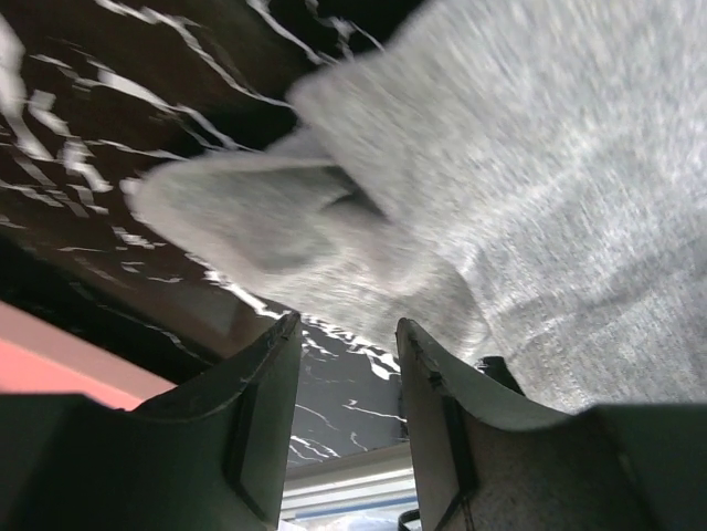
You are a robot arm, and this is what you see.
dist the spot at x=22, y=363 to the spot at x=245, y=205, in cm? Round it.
approx. 14 cm
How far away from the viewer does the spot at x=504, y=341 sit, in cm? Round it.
approx. 16 cm
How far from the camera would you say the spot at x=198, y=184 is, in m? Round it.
approx. 0.13 m
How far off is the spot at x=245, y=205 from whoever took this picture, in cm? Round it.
approx. 13 cm
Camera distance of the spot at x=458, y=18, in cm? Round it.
approx. 8 cm
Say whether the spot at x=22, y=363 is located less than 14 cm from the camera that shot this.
no
